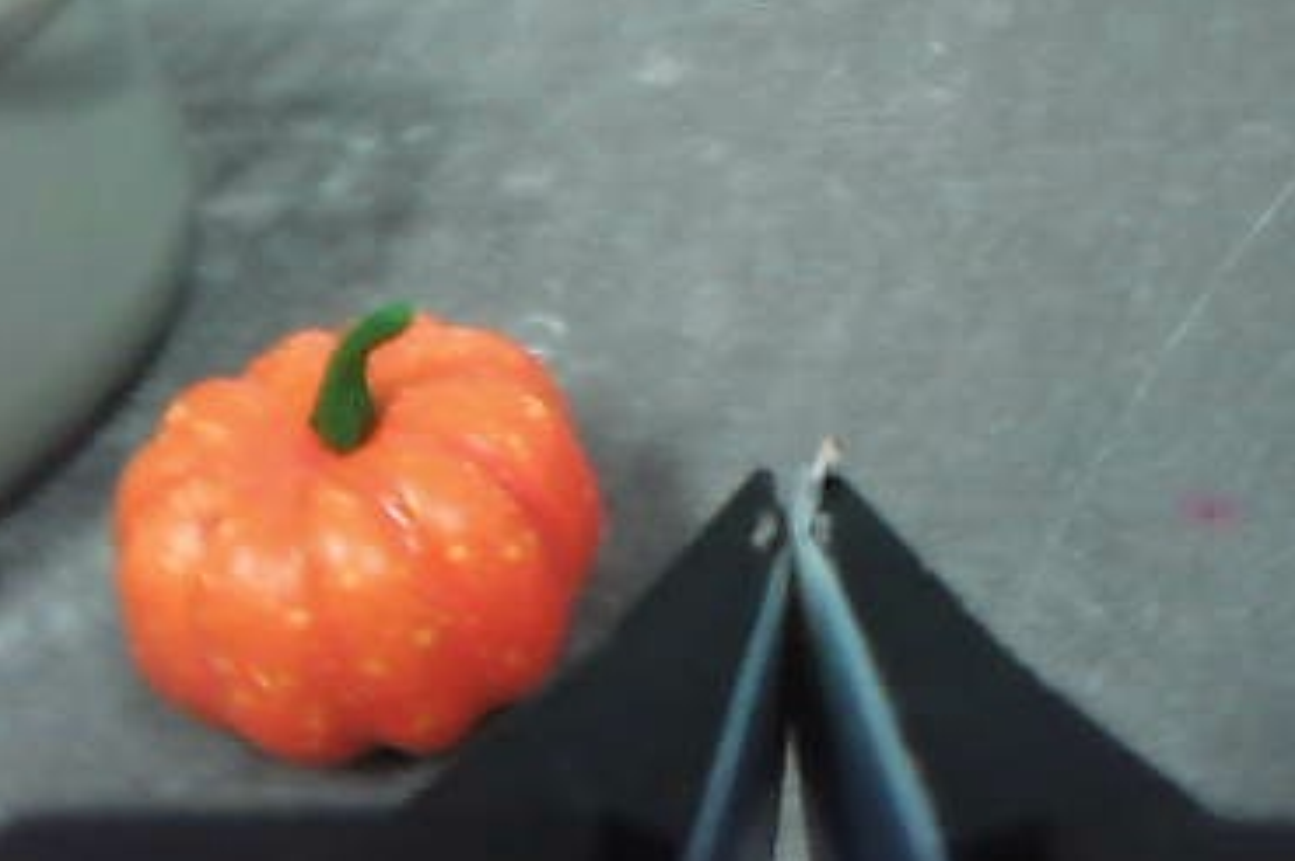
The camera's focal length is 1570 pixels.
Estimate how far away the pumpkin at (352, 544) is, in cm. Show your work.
True span ~ 8.0 cm
Edge pixels: (116, 581), (600, 506)
Span in the image = sqrt((600 - 116)**2 + (581 - 506)**2) = 490 px
Depth = focal length * true span / span in the image = 1570 * 8.0 / 490 = 25.6 cm
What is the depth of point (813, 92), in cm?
45.2
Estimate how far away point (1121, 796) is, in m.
0.081
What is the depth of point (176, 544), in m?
0.257
